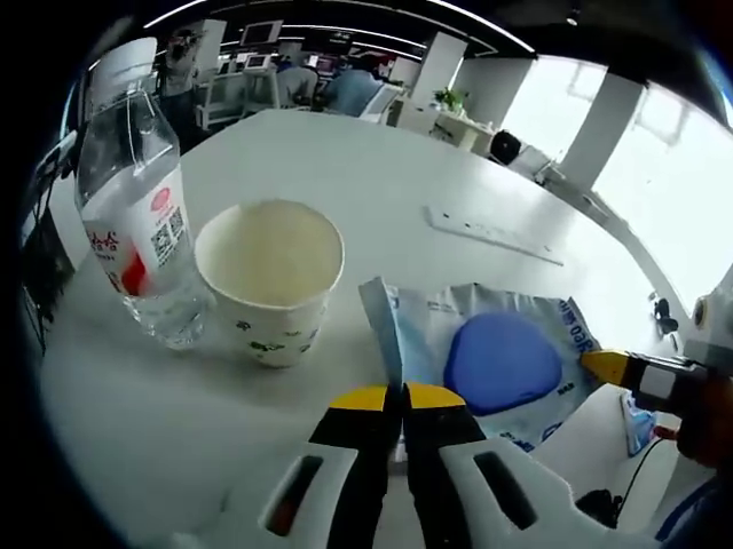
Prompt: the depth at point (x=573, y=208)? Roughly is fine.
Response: It's about 36 in away.

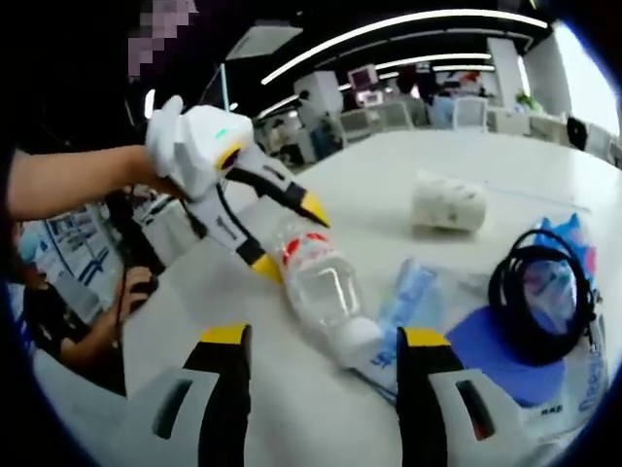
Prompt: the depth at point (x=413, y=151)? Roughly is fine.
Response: It's about 20 in away.

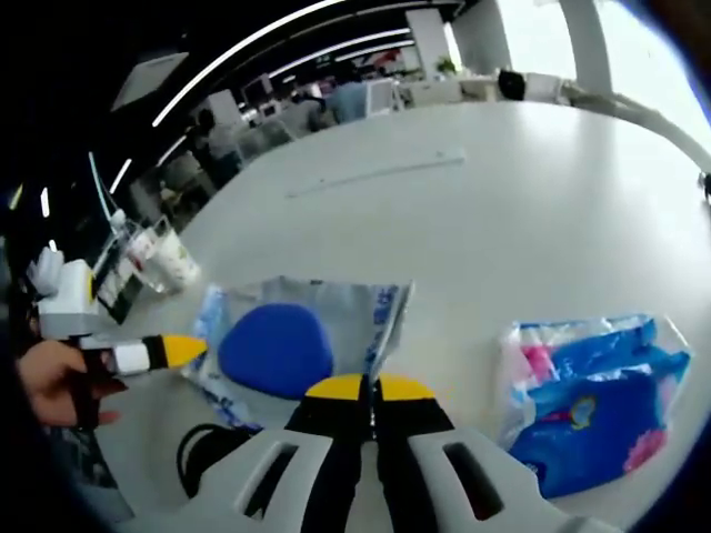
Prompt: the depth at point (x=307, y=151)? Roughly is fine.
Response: It's about 24 in away.

